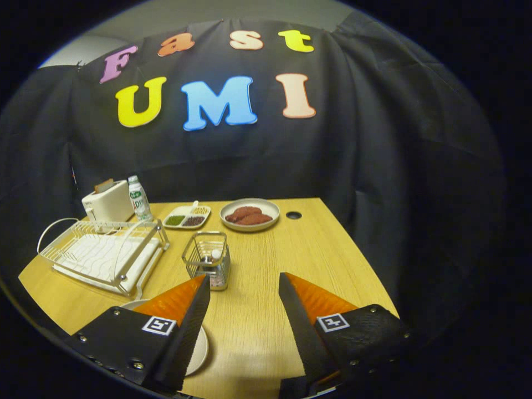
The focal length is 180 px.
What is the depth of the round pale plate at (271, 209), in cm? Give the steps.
Physical size ≈ 19.8 cm
Edges: (220, 214), (279, 214)
Size in the image = 279 - 220 = 59 px
Depth = focal length × physical size / size in the image = 180 × 19.8 / 59 = 60.4 cm
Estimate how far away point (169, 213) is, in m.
0.673
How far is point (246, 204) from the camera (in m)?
0.679
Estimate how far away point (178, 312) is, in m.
0.081
